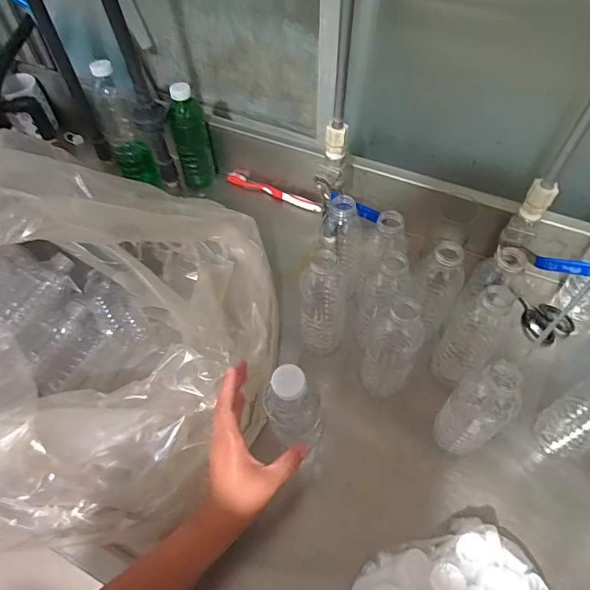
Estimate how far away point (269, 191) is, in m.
0.77
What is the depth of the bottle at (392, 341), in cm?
51.5
